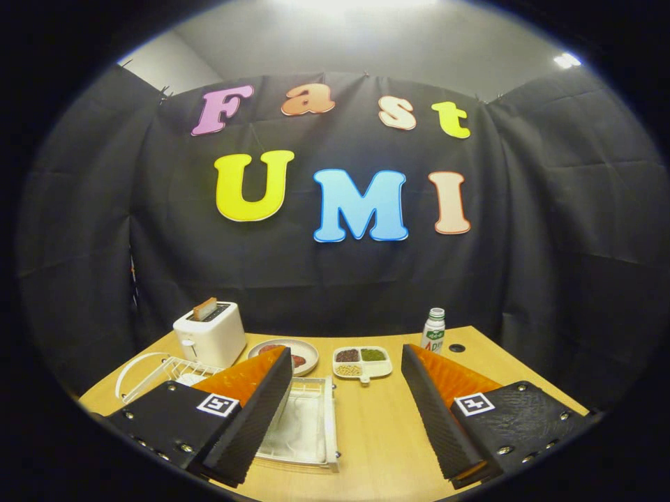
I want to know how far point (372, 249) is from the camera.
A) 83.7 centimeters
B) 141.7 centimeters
A) 83.7 centimeters
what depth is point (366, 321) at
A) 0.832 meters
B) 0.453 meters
A) 0.832 meters
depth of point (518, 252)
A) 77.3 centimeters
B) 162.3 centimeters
A) 77.3 centimeters
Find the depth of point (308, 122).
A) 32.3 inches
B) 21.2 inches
A) 32.3 inches
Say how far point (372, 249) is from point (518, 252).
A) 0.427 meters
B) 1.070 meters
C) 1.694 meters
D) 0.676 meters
D) 0.676 meters
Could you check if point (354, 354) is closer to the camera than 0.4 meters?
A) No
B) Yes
A) No
